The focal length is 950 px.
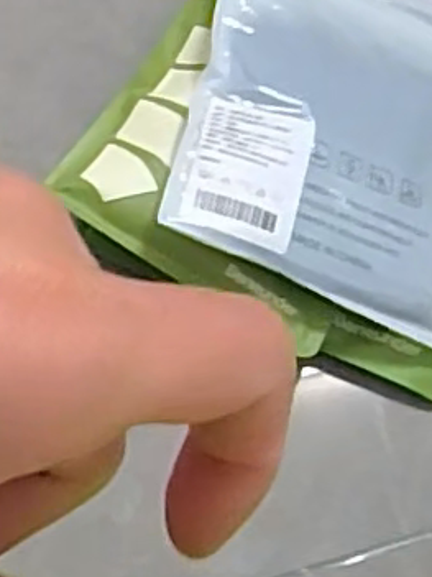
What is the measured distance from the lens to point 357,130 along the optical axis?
46.3 cm

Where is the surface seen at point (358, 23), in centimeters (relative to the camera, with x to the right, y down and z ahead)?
(7.6, -14.1, 50.9)

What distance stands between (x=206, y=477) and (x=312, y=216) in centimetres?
29.1

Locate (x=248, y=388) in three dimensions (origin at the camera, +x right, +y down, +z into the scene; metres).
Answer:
(0.005, 0.014, 0.137)

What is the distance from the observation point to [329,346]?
44.4 cm

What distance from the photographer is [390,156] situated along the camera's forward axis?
46.4 centimetres

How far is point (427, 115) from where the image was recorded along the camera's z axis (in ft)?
1.624

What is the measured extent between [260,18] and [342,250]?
131 mm

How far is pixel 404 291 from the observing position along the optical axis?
443 millimetres

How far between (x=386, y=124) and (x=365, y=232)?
66mm

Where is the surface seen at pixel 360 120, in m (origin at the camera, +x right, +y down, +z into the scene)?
(0.070, -0.082, 0.468)

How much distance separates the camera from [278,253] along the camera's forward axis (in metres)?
0.422

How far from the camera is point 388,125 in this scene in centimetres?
47.4

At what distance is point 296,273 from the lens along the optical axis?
427mm

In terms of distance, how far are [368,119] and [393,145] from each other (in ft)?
0.058

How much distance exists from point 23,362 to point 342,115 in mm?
375

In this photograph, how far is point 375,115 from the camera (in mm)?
474

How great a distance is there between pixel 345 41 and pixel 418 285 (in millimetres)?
138
